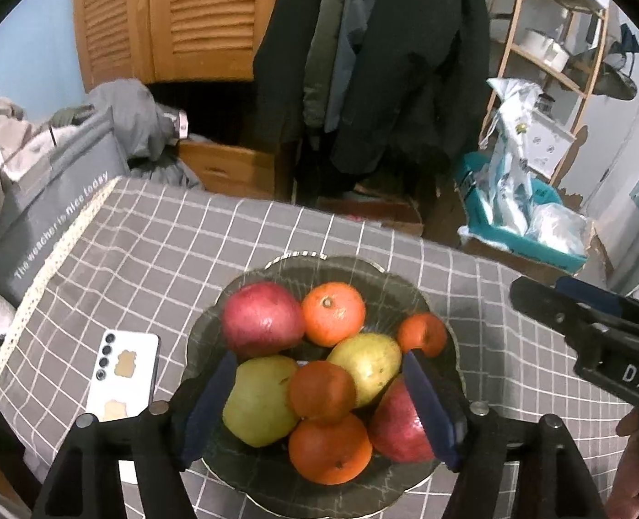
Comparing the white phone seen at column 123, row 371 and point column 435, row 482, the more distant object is the white phone seen at column 123, row 371.
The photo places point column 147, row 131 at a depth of 53 cm.
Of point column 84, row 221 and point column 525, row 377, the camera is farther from point column 84, row 221.
